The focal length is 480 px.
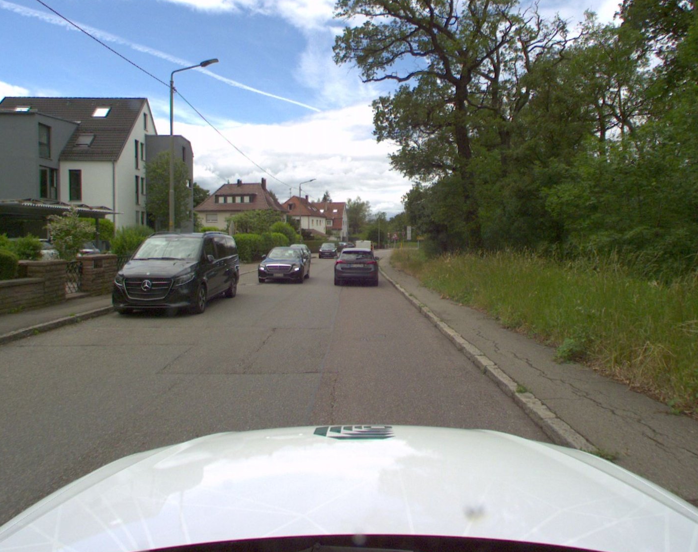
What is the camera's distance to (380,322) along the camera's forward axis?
9.79 meters

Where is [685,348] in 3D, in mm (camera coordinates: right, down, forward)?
(3070, 649, 4434)

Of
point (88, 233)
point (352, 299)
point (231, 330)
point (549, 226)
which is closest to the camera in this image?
point (231, 330)

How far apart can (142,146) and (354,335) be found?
38.5 m

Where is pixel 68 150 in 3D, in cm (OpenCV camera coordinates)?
(-2086, -926, 3513)

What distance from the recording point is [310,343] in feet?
24.9

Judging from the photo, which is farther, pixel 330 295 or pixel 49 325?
pixel 330 295

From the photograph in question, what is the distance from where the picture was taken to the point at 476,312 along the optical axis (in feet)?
35.1

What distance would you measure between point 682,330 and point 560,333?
91.5 inches

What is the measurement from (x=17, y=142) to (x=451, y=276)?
32080mm

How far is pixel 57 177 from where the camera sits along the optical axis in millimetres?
34707

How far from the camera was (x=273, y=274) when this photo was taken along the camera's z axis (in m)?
18.6

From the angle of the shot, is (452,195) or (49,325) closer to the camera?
(49,325)

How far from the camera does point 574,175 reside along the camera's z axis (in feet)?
54.2

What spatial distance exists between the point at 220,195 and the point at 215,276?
216 ft

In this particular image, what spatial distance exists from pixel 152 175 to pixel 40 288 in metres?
29.2

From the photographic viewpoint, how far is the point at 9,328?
8275 mm

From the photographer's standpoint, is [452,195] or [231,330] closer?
[231,330]

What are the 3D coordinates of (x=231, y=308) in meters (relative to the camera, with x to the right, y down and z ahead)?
(-2.83, 0.77, 11.61)

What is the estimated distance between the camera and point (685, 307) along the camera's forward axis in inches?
204

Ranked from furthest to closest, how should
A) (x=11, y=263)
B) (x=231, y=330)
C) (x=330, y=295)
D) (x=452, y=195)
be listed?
1. (x=452, y=195)
2. (x=330, y=295)
3. (x=11, y=263)
4. (x=231, y=330)

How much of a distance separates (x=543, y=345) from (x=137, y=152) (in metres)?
39.7

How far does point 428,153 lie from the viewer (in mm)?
29549
